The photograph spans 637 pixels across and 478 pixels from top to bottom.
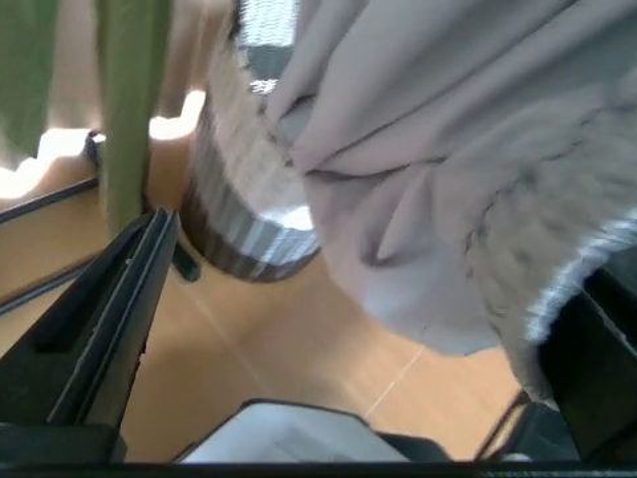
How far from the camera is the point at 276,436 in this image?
50.6 centimetres

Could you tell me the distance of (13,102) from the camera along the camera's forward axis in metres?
0.407

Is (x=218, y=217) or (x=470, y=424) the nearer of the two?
(x=218, y=217)

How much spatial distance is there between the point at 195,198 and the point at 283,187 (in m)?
0.293

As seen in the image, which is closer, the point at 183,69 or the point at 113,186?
the point at 113,186

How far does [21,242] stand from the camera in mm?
747

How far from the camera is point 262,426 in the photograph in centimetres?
50.7

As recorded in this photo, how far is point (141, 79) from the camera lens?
36.2cm

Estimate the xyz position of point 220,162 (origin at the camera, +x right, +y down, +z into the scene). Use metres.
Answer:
(-0.143, -0.112, 0.630)

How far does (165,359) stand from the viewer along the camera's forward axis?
0.748m

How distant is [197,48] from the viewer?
0.875 metres

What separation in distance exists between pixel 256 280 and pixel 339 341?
214 mm

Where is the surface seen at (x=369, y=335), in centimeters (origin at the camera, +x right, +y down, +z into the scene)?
(10.8, 20.7, 95.0)

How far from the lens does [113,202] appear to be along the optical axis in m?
0.474

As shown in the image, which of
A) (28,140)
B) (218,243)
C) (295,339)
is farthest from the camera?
(295,339)

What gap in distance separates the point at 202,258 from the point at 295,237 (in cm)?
28.0

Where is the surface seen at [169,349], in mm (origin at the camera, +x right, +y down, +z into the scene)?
(-265, 195, 758)

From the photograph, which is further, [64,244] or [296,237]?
[64,244]

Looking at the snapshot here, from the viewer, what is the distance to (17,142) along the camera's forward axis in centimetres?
44.2

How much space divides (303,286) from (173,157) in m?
0.411

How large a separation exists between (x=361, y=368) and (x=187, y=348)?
0.353 meters

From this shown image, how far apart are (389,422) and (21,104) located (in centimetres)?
78.6

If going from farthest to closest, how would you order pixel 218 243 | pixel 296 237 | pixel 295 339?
pixel 295 339 → pixel 218 243 → pixel 296 237
